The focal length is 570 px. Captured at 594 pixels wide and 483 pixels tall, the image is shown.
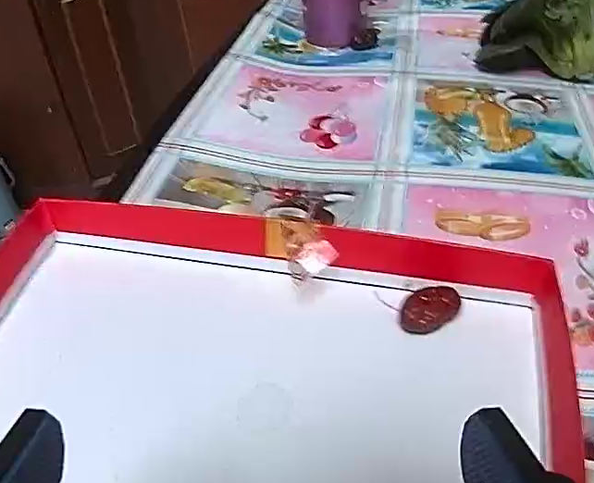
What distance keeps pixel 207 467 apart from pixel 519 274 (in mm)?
156

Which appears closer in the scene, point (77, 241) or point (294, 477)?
point (294, 477)

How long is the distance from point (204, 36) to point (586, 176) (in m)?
1.22

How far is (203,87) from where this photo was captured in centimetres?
42.6

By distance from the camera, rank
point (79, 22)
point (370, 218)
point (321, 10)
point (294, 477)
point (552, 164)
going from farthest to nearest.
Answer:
point (79, 22) → point (321, 10) → point (552, 164) → point (370, 218) → point (294, 477)

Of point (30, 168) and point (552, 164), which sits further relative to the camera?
point (30, 168)

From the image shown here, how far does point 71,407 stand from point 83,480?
0.04 m

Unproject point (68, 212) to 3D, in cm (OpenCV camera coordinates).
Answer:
(-11.9, -1.6, 27.9)

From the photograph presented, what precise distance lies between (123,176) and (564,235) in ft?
0.90

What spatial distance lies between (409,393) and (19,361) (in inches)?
6.74

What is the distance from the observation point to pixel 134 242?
0.921 ft

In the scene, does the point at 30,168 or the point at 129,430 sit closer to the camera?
the point at 129,430

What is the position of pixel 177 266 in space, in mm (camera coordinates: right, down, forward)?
(-59, 12, 277)

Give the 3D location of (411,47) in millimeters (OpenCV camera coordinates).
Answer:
(105, -175, 488)

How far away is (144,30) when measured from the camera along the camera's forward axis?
1373mm

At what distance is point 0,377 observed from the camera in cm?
22.5

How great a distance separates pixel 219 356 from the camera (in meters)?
0.23

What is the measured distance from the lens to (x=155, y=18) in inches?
53.06

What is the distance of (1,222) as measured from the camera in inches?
57.29

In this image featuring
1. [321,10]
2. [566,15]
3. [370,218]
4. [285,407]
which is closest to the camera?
[285,407]

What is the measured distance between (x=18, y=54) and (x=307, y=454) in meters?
1.41

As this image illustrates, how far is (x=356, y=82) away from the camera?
17.36 inches

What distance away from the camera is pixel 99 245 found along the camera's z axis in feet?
0.94
